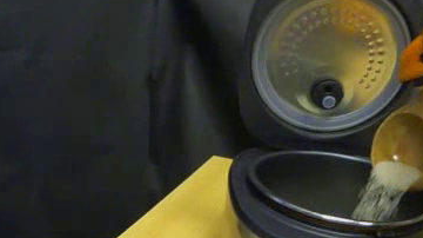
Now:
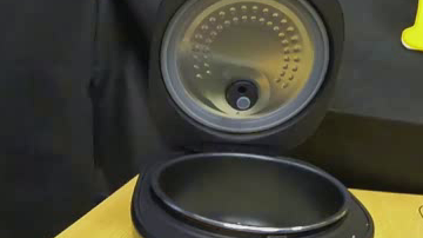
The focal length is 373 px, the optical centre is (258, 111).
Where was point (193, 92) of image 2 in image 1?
[279, 90]
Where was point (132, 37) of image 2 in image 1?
[193, 31]
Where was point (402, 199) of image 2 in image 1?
out of view
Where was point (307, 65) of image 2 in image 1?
[389, 67]
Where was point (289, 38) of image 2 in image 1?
[375, 40]
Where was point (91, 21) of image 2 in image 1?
[150, 15]
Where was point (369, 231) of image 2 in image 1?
out of view
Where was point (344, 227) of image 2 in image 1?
out of view
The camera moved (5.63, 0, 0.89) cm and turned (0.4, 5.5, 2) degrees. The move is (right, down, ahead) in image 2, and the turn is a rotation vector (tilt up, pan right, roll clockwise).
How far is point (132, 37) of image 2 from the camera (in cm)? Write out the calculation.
Match in image 1: (193, 31)
Lens distortion: too large to triangulate
Depth ~ 84.2 cm
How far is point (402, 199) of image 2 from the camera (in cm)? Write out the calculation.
Match in image 1: out of view, so can't triangulate
Depth ~ 71.4 cm
